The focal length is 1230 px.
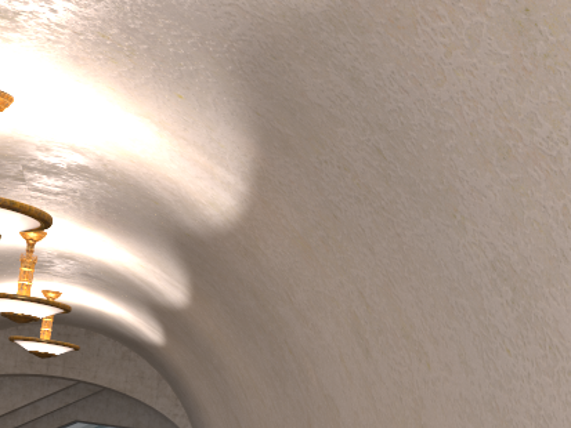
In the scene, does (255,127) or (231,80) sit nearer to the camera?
(231,80)

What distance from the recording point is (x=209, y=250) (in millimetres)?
9533

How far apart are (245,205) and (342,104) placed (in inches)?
100

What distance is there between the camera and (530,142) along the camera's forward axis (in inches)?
156

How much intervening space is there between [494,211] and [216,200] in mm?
3721

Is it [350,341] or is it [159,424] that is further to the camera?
[159,424]

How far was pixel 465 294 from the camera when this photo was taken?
5.21 m

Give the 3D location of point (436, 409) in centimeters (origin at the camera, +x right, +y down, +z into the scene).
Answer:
(75, 98, 619)

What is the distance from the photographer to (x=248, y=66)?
18.2 feet

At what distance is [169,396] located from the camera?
21.6 m

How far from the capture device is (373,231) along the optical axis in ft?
19.4

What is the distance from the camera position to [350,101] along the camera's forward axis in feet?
16.5

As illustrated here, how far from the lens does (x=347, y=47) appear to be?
4.65 metres

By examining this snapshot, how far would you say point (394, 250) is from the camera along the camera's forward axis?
228 inches

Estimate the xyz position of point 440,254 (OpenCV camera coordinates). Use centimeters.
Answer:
(64, 18, 525)

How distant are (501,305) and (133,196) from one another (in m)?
5.01

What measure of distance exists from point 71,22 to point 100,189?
12.2 ft

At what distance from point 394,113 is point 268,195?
233cm

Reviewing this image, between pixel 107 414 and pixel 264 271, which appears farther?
pixel 107 414

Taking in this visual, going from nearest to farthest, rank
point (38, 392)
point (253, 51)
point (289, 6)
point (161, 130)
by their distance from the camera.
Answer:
point (289, 6) → point (253, 51) → point (161, 130) → point (38, 392)

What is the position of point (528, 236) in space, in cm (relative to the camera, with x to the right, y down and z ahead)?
(83, 8, 434)

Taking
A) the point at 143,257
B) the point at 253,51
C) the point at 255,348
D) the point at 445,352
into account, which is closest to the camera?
the point at 253,51

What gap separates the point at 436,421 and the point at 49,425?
60.5ft
